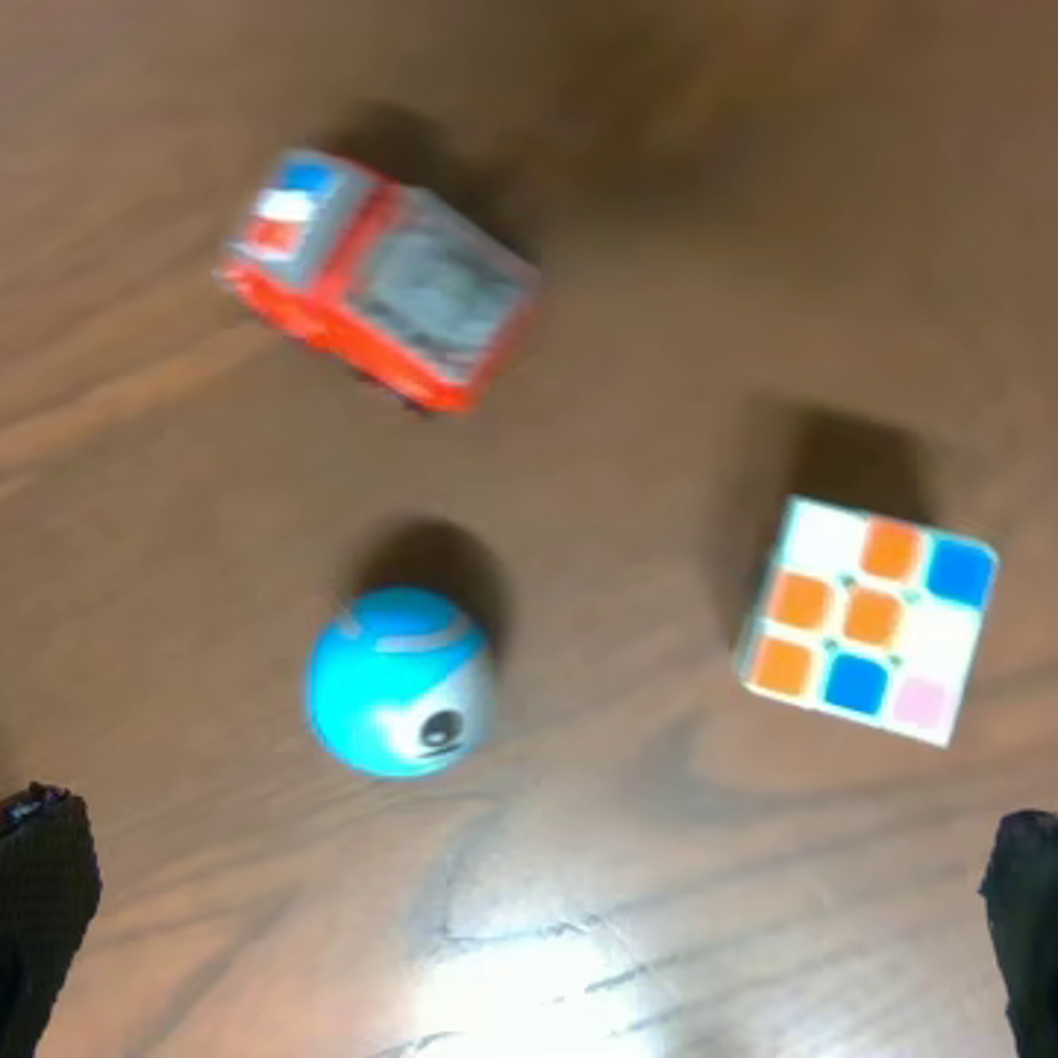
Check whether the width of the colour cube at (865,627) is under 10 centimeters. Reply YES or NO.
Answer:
YES.
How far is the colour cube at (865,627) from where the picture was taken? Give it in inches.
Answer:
About 10.3 inches.
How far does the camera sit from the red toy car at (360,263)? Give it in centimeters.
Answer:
About 27.0 centimeters.
